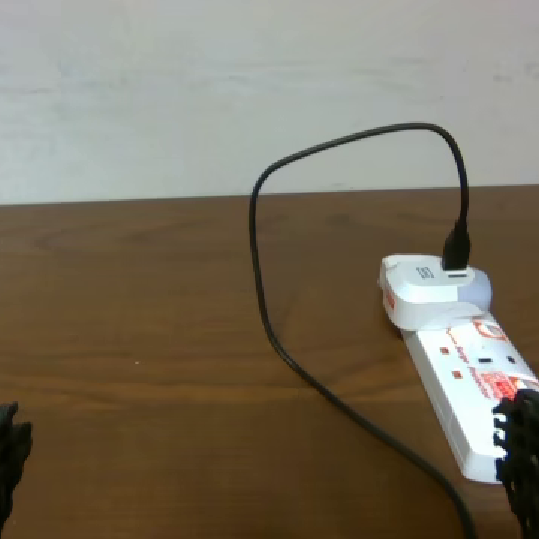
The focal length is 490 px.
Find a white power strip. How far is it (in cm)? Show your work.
Pixel: (470, 366)
Edges: (437, 412), (530, 371)
Span in pixels = √((530 - 437)² + (412 - 371)²) = 102 px
Real span ≈ 6.1 cm
Depth = focal length × real span / span in pixels = 490 × 6.1 / 102 = 29.3 cm
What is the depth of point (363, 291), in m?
0.419
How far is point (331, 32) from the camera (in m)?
0.518
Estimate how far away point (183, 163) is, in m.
0.594
